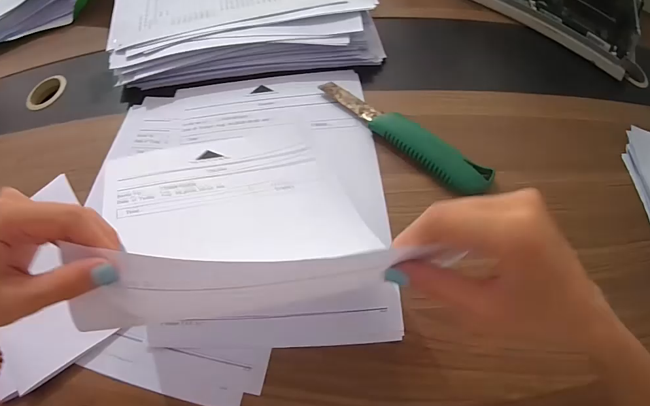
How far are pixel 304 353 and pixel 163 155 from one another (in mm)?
230

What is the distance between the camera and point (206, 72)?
439mm

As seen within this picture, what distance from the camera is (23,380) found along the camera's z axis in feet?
0.858

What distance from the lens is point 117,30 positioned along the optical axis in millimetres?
445

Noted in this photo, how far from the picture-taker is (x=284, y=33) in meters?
0.438

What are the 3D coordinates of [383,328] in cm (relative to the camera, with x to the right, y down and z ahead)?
(4.9, 9.7, 30.8)

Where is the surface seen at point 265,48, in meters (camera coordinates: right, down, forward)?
(-0.062, -0.178, 0.440)

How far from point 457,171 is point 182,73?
0.323 m

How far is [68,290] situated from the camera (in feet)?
0.478

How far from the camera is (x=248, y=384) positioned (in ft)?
0.935

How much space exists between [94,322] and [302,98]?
1.064 ft

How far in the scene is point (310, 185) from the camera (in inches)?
14.33

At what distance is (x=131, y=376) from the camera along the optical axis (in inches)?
11.11

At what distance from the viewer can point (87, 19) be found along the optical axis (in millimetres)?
563

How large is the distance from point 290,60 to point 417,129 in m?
0.169

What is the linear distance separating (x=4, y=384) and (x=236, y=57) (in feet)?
1.413

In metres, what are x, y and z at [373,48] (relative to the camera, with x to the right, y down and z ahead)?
(0.066, -0.185, 0.468)
